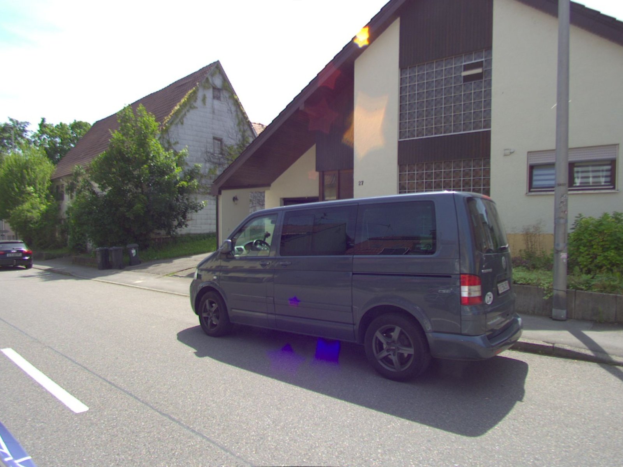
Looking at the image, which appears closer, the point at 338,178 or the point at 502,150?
the point at 502,150

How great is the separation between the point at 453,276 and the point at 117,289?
10626mm

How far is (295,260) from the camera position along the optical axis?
4.79 m

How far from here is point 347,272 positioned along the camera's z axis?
4.30 metres

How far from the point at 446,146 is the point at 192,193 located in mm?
14718

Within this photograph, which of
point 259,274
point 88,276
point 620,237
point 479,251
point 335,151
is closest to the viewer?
point 479,251

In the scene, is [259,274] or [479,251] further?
[259,274]

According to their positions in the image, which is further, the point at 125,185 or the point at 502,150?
the point at 125,185

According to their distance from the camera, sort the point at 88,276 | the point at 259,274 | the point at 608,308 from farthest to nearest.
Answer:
the point at 88,276 → the point at 608,308 → the point at 259,274

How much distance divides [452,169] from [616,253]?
4.45 meters

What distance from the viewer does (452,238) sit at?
3.73 metres

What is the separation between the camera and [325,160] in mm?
13486

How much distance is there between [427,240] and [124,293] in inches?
367

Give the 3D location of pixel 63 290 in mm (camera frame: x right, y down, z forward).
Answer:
(-7383, 1660, 11342)

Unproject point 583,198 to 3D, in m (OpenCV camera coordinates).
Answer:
(6.08, -0.76, 8.87)

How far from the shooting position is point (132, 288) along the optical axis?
11793 millimetres

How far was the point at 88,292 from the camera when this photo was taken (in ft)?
35.7

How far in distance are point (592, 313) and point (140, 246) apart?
1771 centimetres

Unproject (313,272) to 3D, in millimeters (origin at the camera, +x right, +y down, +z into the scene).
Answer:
(21, 449, 4635)

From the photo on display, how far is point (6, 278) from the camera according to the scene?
50.6 feet

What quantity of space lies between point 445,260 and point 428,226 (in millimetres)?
346

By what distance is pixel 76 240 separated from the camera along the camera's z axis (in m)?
24.6

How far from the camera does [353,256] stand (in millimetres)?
4313
